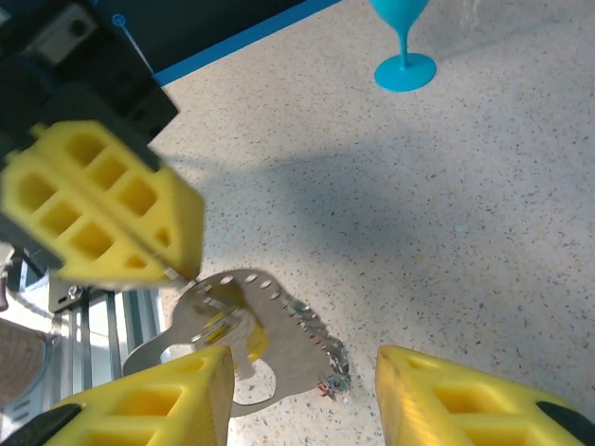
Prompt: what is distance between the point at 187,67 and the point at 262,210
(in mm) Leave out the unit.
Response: 381

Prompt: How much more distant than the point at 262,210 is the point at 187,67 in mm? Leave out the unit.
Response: 240

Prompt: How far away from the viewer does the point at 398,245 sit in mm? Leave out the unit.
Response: 332

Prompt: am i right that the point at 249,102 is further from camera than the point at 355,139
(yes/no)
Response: yes

